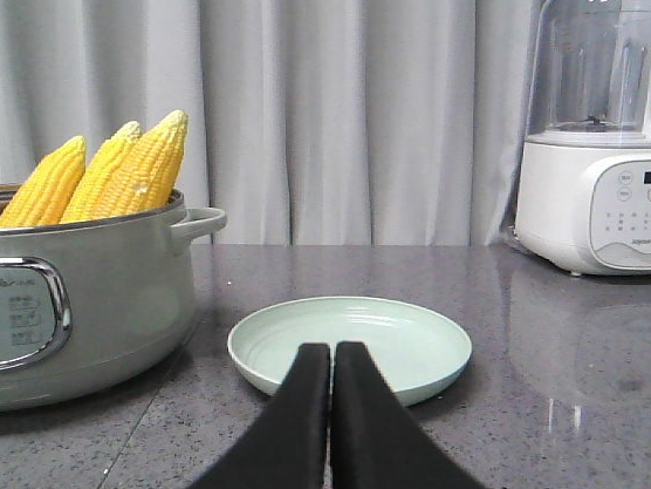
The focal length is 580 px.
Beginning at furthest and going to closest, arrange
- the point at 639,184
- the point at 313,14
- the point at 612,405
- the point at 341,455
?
the point at 313,14 → the point at 639,184 → the point at 612,405 → the point at 341,455

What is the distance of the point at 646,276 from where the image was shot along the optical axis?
756 millimetres

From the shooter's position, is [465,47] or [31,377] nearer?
[31,377]

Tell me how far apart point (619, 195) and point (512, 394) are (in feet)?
1.19

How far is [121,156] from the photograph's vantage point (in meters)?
0.55

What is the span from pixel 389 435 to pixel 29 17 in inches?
38.18

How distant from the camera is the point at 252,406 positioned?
432 mm

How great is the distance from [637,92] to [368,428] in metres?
0.79

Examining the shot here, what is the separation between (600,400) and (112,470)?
0.35m

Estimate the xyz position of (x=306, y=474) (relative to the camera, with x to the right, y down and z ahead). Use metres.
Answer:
(-0.002, 0.028, 0.072)

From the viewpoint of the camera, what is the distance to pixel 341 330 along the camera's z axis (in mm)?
548

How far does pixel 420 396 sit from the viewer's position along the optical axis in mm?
412

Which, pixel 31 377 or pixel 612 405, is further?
pixel 612 405

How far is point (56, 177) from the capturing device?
1.781 feet

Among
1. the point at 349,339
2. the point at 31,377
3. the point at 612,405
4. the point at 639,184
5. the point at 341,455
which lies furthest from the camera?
the point at 639,184

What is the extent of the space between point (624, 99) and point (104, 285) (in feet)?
2.20

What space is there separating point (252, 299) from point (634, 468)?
1.389 ft

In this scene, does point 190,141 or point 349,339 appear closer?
point 349,339

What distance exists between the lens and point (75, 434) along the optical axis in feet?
1.31

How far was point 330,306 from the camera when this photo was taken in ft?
1.90

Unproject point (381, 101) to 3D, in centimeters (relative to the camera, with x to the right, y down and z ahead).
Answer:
(8.5, -21.8, 88.2)

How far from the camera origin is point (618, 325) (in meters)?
0.59

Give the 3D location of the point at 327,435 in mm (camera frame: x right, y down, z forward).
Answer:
(0, 30, 90)
